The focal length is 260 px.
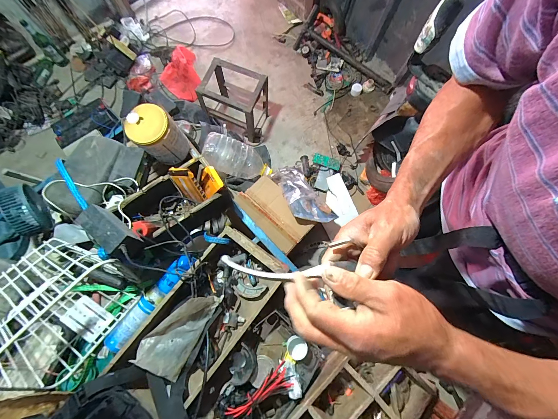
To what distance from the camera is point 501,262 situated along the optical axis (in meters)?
0.360

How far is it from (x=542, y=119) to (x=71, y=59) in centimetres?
198.0

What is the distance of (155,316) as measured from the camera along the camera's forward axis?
72.2cm

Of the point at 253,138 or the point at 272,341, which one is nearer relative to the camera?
the point at 272,341

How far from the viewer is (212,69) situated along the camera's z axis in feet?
3.842

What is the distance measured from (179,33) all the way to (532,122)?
1806 mm

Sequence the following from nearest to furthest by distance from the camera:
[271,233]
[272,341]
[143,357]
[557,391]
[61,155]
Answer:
1. [557,391]
2. [143,357]
3. [272,341]
4. [271,233]
5. [61,155]

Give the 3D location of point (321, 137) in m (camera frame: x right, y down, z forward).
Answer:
(0.231, -0.392, 1.416)

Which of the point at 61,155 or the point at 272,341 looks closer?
the point at 272,341

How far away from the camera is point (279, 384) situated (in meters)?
0.690

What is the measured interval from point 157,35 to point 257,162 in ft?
3.391

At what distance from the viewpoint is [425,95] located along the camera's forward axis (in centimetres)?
89.3

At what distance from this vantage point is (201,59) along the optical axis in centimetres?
142.0

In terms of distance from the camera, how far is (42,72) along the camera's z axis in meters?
1.380

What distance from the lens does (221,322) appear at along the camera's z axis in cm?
80.5

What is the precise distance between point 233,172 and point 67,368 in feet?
2.935

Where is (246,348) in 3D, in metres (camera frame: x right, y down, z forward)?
(-0.091, 0.386, 0.724)

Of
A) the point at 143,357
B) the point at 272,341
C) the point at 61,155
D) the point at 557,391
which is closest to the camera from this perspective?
the point at 557,391

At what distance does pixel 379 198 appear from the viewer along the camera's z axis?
1256mm

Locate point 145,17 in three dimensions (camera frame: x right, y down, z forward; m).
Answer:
(-0.782, -1.123, 1.521)

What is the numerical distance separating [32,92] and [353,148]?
1666 millimetres

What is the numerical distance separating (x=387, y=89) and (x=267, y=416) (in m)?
1.614

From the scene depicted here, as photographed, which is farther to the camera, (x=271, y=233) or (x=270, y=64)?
(x=270, y=64)
